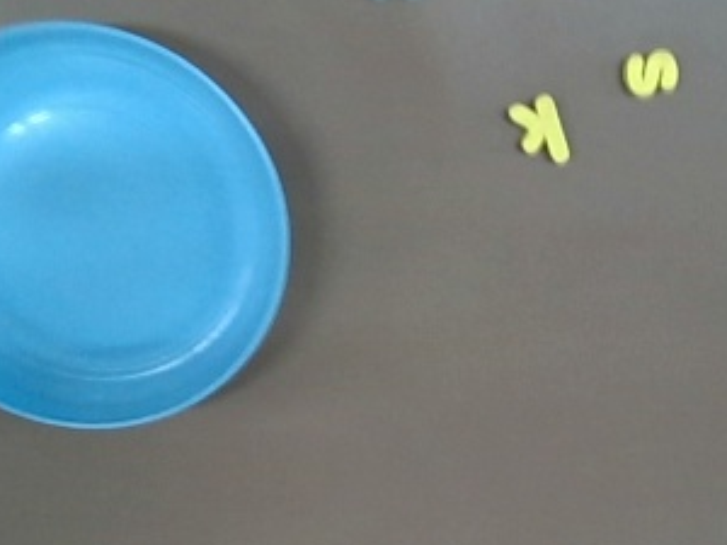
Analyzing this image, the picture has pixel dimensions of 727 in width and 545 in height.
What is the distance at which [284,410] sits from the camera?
0.498m

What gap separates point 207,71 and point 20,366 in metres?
0.177

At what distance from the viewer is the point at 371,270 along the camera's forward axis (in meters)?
0.477

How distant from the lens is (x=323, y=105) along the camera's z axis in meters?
0.456

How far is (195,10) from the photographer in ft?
1.461

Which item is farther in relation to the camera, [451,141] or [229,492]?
[229,492]

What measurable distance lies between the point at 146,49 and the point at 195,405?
0.184 metres

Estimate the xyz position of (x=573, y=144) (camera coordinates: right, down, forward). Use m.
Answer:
(0.103, -0.063, 0.458)

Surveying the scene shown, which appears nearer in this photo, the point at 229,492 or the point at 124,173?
the point at 124,173

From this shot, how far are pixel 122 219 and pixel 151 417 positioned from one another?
10.0 cm

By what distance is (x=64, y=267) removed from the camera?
47.4cm

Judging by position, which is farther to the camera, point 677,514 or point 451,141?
point 677,514

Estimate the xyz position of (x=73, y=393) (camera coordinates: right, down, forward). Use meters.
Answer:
(-0.146, 0.061, 0.483)

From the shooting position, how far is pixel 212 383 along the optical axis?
18.48 inches

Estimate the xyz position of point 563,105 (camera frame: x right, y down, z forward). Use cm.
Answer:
(9.8, -8.1, 45.4)

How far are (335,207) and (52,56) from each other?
5.86 inches

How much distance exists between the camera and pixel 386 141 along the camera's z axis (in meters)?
0.460

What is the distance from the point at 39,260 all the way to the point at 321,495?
0.626 ft

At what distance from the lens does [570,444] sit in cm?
50.1

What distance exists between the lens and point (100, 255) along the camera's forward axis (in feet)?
1.549

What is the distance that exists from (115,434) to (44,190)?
5.27 inches
